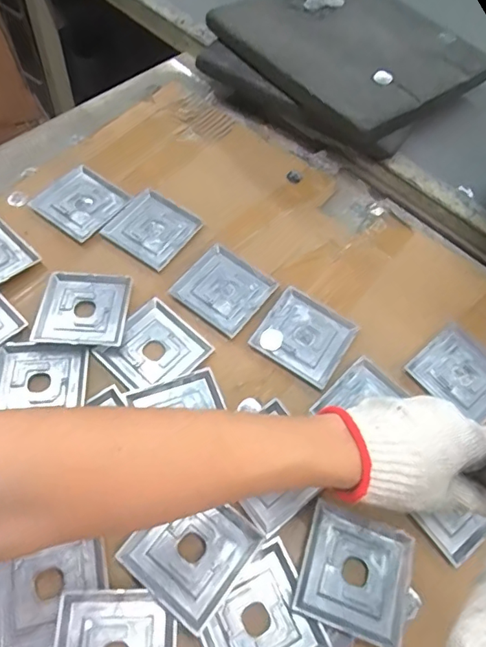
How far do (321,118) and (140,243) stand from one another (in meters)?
0.272

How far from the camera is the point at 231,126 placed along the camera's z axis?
2.238ft

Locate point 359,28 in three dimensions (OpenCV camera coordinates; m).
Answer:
(0.164, -0.415, 0.692)

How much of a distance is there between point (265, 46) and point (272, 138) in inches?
4.59

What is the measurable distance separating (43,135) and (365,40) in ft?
1.491

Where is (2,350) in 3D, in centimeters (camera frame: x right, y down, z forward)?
(-24.2, 2.7, 49.6)

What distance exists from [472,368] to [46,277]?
46.8 cm

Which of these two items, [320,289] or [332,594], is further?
[320,289]

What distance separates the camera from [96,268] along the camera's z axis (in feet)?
1.829

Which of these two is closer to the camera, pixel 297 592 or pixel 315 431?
pixel 315 431

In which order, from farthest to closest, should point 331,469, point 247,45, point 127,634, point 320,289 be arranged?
point 247,45, point 320,289, point 127,634, point 331,469

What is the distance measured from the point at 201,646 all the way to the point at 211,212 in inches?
17.39

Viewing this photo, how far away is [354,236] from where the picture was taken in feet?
2.011

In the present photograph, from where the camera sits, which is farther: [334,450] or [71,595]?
[71,595]

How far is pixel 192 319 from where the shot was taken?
53.5 centimetres

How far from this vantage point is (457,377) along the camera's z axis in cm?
52.9

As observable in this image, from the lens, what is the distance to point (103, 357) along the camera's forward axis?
504 millimetres

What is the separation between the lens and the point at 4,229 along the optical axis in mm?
566

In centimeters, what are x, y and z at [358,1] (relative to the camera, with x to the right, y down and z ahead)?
(17.1, -47.6, 72.5)

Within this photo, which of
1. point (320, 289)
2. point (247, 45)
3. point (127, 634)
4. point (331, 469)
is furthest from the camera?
point (247, 45)

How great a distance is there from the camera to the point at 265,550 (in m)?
0.428

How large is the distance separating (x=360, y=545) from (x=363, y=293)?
263 mm

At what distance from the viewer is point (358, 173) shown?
0.647 meters
